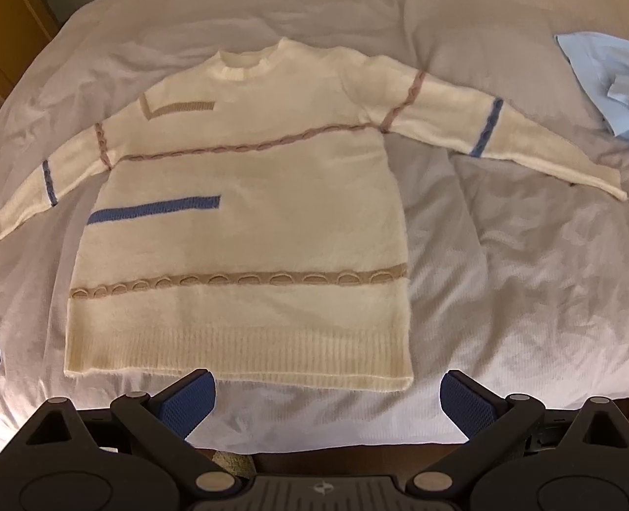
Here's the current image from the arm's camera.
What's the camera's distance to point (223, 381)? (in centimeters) about 35.7 centimeters
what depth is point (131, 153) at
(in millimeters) about 526 millimeters
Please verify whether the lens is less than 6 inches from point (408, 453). nope
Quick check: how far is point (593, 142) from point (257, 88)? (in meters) about 0.569 meters
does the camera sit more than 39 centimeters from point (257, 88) yep
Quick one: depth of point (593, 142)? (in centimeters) about 45.1 centimeters
